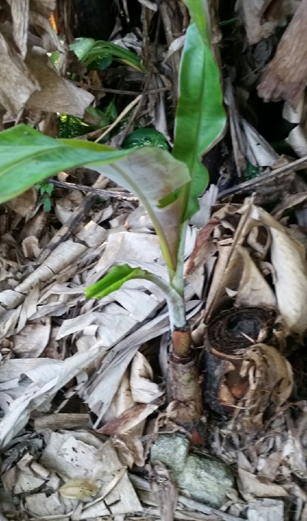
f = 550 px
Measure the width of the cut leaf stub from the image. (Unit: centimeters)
12.9 cm.
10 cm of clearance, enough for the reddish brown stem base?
Yes.
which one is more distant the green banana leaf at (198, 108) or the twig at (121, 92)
The twig.
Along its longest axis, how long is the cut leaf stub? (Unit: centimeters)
19.0 cm.
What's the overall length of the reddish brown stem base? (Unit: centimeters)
15.0 cm.
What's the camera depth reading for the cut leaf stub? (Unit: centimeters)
84.2 cm.
